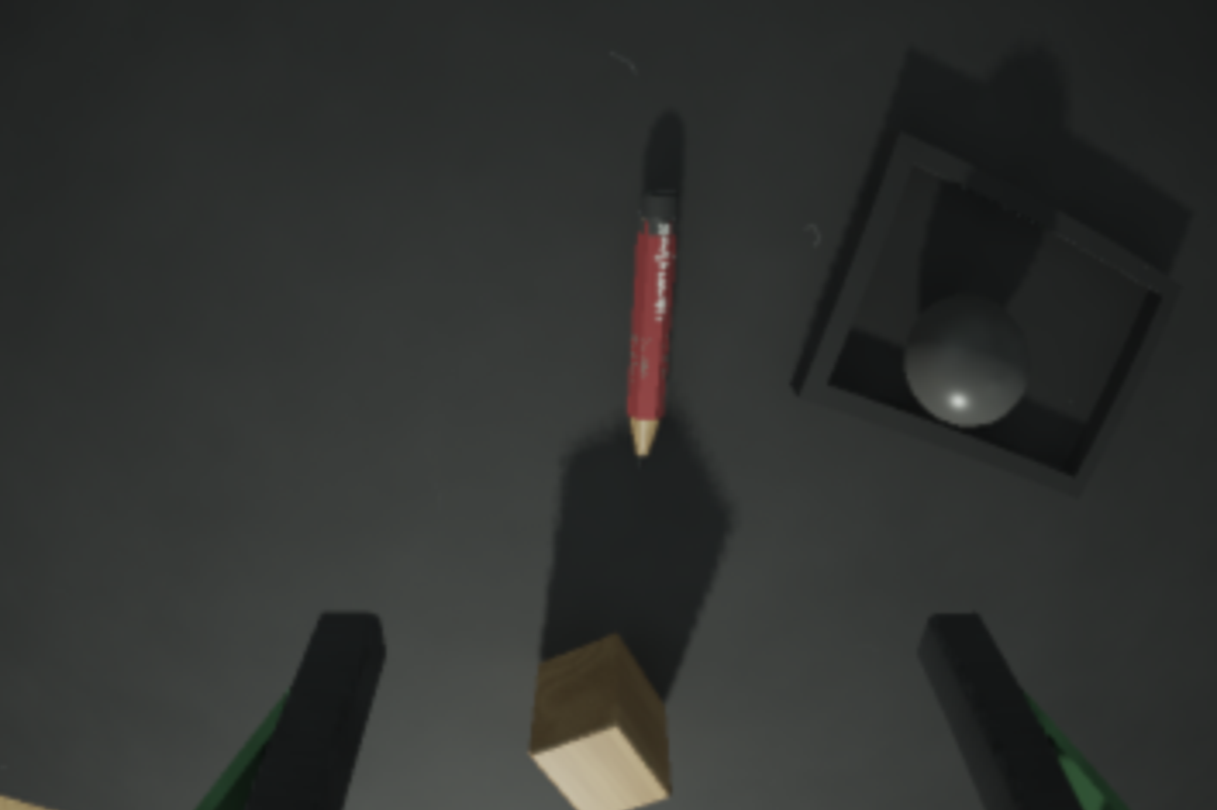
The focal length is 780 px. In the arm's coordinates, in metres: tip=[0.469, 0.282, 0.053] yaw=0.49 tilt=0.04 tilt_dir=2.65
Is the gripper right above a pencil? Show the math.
Pencil: at (653, 311)
Going straight down, the gripper lands at: (627, 309)
Gap right in the picture ≈ 0.007 m
Gap up in the picture ≈ 0.003 m
Picture right, in the arm's axes = (cos(yaw), sin(yaw)) = (cos(0.49), sin(0.49)) = (0.882, 0.471)
Picture up, in the arm's axes = (-sin(yaw), cos(yaw)) = (-0.471, 0.882)
Move = gap right × picture right + gap up × picture up = 0.007 × (0.882, 0.471) + 0.003 × (-0.471, 0.882) = (0.005, 0.006) m
Target = tip + move = (0.469, 0.282) + (0.005, 0.006) = (0.474, 0.288) m
Distance to move = √(0.005² + 0.006²) = 0.008 m
Lined up (within 0.02 m)? 0.008 < 0.02, so yes
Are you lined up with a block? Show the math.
Block: at (601, 729)
Going straight down, the gripper lands at: (627, 309)
Gap right in the picture ≈ -0.004 m
Gap up in the picture ≈ -0.122 m
Picture right, in the arm's axes = (cos(yaw), sin(yaw)) = (cos(0.49), sin(0.49)) = (0.882, 0.471)
Picture up, in the arm's axes = (-sin(yaw), cos(yaw)) = (-0.471, 0.882)
Move = gap right × picture right + gap up × picture up = -0.004 × (0.882, 0.471) + (-0.122) × (-0.471, 0.882) = (0.054, -0.109) m
Target = tip + move = (0.469, 0.282) + (0.054, -0.109) = (0.523, 0.173) m
Distance to move = √(0.054² + (-0.109)²) = 0.122 m
Lined up (within 0.02 m)? 0.122 ≥ 0.02, so no
